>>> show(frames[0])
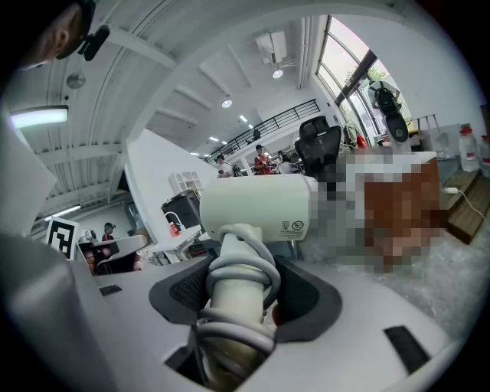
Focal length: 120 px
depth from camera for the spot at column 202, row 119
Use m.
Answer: 5.6
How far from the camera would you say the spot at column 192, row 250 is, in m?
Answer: 1.9
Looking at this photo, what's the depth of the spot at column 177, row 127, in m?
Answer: 5.3
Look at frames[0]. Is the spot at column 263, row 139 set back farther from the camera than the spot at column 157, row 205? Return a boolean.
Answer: True
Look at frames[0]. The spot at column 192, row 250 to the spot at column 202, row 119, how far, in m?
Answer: 6.7
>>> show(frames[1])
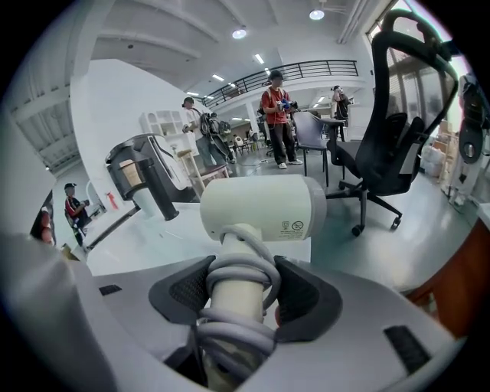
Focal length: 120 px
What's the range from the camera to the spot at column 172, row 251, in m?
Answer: 0.2
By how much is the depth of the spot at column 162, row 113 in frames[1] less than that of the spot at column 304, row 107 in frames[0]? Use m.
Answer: 3.2
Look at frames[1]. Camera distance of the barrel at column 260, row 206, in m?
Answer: 0.1
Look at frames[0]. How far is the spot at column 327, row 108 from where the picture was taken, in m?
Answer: 4.1
